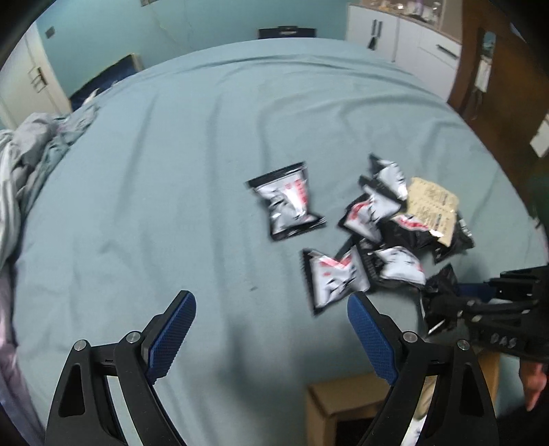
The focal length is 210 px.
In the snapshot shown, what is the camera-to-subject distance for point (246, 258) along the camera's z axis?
0.20 m

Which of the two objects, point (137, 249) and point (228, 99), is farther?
point (228, 99)

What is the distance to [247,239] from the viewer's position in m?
0.21

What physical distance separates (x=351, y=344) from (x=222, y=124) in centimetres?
33.2

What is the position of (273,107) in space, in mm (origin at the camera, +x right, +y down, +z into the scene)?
(3, -207, 304)

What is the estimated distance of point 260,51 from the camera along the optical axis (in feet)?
1.49

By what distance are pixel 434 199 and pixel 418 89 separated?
44.8 cm

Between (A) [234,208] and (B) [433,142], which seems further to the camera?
(B) [433,142]

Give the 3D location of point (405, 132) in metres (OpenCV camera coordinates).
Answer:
(0.228, -0.173, 0.279)

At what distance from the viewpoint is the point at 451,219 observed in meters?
0.18

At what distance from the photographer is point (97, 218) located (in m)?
0.22

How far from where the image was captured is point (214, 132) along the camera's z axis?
28.0 cm

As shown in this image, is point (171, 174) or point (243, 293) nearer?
point (243, 293)

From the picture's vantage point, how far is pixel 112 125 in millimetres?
334

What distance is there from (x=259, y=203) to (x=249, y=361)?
15.6cm

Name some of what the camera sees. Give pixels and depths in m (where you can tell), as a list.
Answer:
- beige packet [432, 206]: 0.194 m
- brown cardboard box [343, 395]
- wooden chair [498, 69]

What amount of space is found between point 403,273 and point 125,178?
1.196ft

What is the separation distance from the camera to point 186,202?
0.23 m
